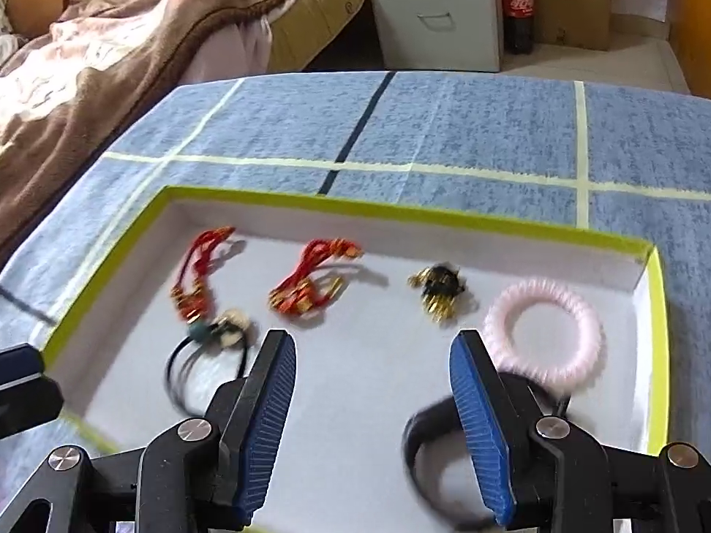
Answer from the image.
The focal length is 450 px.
Which way should the camera pan to push the bead at <201, 362> further from the centre of the view, left or right?
=> right
Someone behind the camera is looking at the gold-and-black charm. Which way should they turn their head to see the bead at <201, 362>, left or right?
=> left
